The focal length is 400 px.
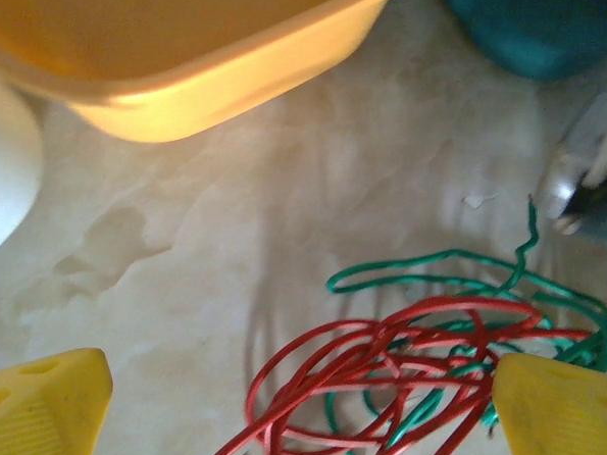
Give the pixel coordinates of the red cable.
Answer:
[387, 369]

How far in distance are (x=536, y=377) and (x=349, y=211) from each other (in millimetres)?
106

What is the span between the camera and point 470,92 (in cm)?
19.3

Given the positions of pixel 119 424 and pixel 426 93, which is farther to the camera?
pixel 426 93

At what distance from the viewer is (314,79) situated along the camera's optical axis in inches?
7.27

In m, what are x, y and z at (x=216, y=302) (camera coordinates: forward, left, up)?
(0.162, 0.035, -0.030)

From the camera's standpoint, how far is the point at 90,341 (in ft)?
0.505

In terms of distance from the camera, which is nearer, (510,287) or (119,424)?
(119,424)

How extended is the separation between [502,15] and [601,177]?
0.344ft

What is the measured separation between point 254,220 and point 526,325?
0.120 metres

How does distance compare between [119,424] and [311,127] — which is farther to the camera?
[311,127]

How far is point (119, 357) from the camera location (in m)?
0.154

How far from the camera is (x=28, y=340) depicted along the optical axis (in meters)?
0.151

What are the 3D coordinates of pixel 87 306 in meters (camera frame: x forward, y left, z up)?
(0.156, 0.085, -0.031)

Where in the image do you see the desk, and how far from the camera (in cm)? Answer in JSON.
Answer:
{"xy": [184, 285], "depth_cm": 16.2}

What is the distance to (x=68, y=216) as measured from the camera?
0.161 metres

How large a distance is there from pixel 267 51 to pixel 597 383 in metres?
0.111

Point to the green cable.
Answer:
(453, 281)

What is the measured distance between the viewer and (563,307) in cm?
18.0

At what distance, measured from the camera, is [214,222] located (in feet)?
0.551
